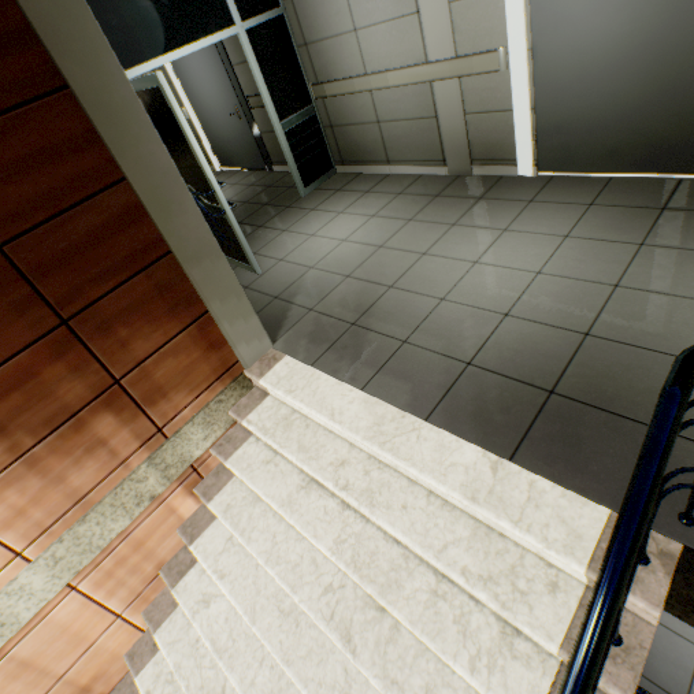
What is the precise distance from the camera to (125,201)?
2435 mm

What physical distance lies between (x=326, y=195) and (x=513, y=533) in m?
4.61

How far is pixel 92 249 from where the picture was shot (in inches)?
94.2

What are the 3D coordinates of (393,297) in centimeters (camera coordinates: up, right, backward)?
(41, 37, -352)

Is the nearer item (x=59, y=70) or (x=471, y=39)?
(x=59, y=70)

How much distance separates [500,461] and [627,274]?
166 centimetres

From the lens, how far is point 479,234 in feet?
12.5

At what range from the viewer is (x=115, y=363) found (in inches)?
106

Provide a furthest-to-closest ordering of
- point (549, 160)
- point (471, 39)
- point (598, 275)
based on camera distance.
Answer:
point (549, 160) > point (471, 39) > point (598, 275)

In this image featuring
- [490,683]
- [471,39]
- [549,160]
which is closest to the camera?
[490,683]

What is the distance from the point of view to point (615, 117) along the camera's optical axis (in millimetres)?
3504

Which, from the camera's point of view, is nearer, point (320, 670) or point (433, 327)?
point (320, 670)

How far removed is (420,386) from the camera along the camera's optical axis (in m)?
2.78

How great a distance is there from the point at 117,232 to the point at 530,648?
2.92 meters

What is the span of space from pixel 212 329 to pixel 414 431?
1.58m

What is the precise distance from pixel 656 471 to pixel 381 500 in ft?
5.06

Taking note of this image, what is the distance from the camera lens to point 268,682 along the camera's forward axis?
2696 mm

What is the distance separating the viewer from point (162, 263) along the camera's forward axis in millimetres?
2702

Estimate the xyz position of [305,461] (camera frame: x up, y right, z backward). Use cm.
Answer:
(-71, -27, -284)

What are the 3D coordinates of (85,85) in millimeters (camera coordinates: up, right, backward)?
(1348, -1347, -2099)

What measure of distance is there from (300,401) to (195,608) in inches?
62.8

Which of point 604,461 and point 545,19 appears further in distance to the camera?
point 545,19

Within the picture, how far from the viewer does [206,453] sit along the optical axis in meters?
3.40
